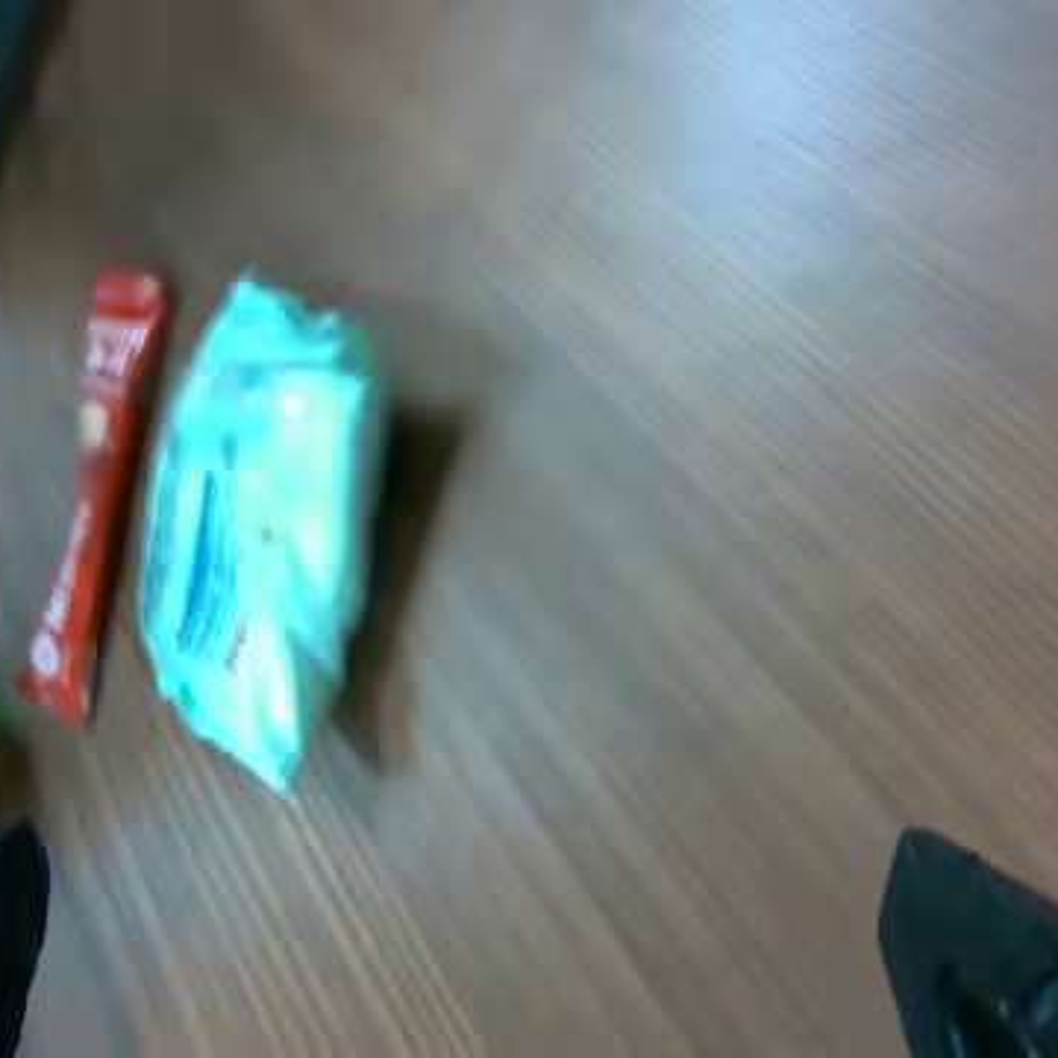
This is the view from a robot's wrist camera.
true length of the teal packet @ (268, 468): 12 centimetres.
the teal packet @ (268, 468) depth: 24 centimetres.
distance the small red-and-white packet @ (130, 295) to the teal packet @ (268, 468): 12 centimetres.
